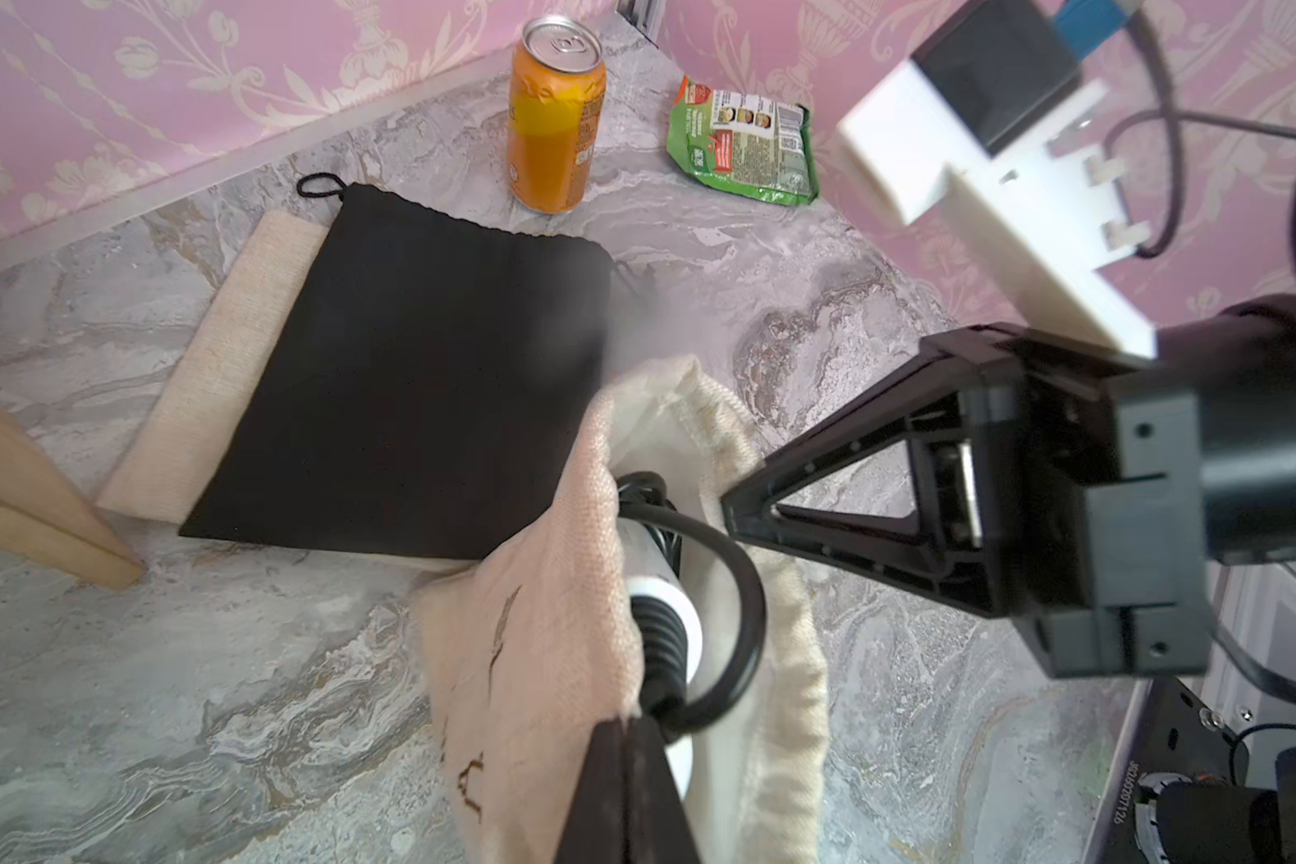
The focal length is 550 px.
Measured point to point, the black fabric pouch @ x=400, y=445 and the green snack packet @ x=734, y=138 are 41 centimetres apart.
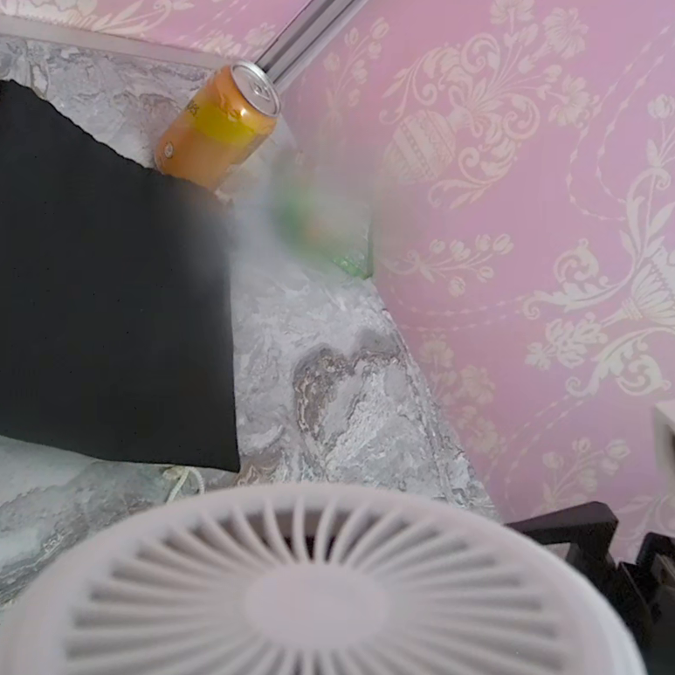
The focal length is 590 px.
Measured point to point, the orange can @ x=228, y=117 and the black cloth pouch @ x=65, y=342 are 22 centimetres apart.
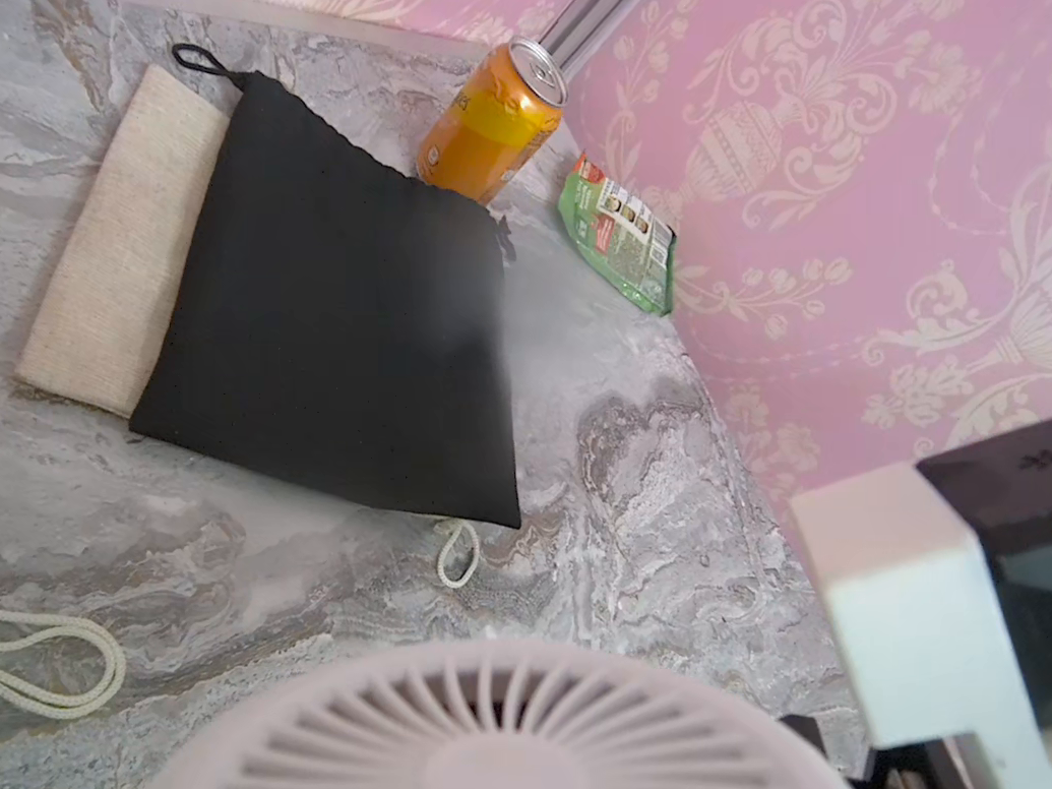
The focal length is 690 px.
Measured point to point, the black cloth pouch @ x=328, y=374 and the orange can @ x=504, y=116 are 21 centimetres apart.
